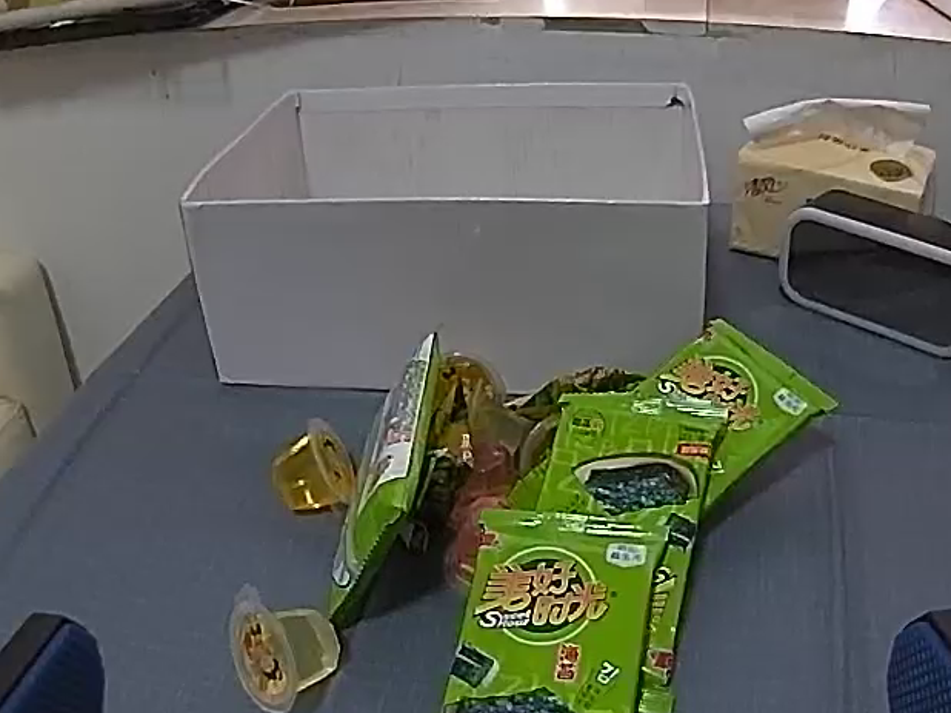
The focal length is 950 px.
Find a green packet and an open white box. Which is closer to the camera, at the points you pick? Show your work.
Green packet: at (390, 495), depth ≈ 37.7 cm
Open white box: at (451, 270), depth ≈ 50.2 cm
Compare the depths: 37.7 < 50.2
Closer: green packet
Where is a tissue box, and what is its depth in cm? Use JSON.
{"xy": [834, 168], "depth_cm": 60.7}
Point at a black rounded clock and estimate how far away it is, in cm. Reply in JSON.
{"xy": [891, 270], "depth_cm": 54.6}
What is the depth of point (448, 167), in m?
0.688
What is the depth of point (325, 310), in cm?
52.8
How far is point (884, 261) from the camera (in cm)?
54.6
